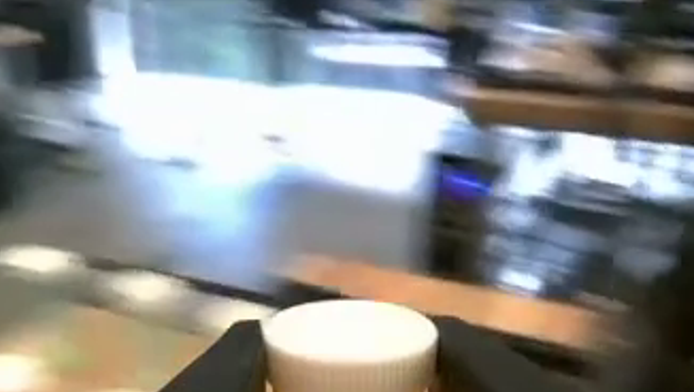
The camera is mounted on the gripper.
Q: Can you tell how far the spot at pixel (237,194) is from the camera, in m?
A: Somewhere near 3.443m.
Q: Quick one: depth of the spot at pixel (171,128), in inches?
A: Roughly 174.2in from the viewpoint.
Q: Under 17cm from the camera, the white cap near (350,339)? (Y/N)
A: Y
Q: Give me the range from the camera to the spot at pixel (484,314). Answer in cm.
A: Around 72.2cm.
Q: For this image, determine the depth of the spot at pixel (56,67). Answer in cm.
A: I'd say 419.0cm.
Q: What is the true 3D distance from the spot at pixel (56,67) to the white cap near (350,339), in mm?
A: 4554mm or so.
